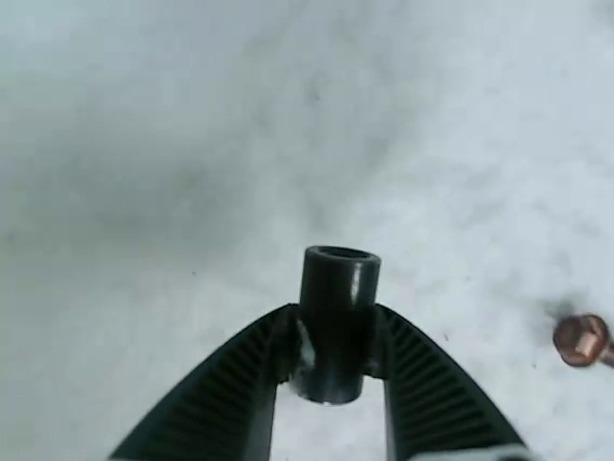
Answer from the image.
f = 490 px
<question>The loose copper bolt at (x=600, y=349) — depth? Say it as you would aloud.</question>
<answer>Sixteen centimetres.</answer>
<question>The black sleeve at (x=341, y=283) — depth? Say it as you would aloud.</question>
<answer>Twelve centimetres.</answer>
<question>how long is the thing, the black sleeve at (x=341, y=283)
Say it as you would aloud.</question>
<answer>Four centimetres.</answer>
<question>Width across the black sleeve at (x=341, y=283), please. Say it as you would aloud.</question>
<answer>Two centimetres.</answer>
<question>Please compute the straight-line distance between the loose copper bolt at (x=600, y=349) and the black sleeve at (x=341, y=283). Say it as you would aloud.</question>
<answer>Nine centimetres.</answer>
